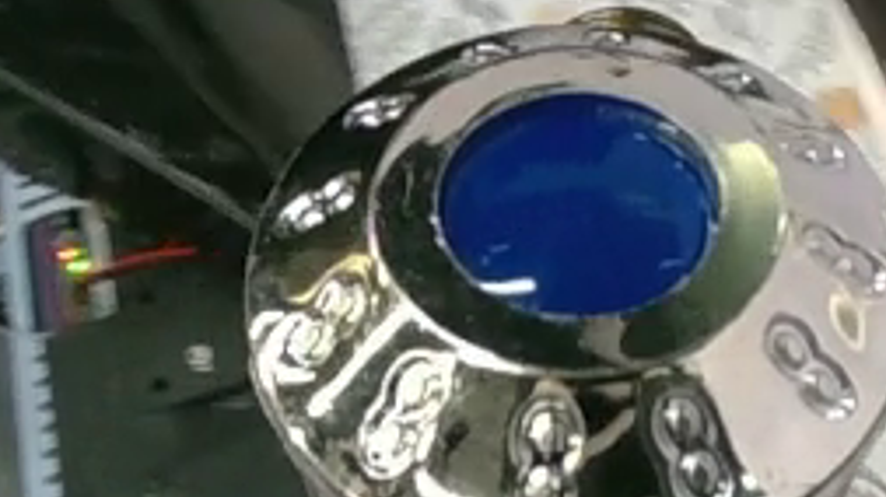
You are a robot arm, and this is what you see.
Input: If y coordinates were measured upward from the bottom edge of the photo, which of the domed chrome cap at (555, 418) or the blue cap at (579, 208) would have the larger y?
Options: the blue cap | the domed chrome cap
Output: the blue cap
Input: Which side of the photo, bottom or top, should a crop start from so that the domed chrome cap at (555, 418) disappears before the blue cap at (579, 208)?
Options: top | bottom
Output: bottom
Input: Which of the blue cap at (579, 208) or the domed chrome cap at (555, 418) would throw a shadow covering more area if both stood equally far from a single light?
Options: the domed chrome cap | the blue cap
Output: the domed chrome cap
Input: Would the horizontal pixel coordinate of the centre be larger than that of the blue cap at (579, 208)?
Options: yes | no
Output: no
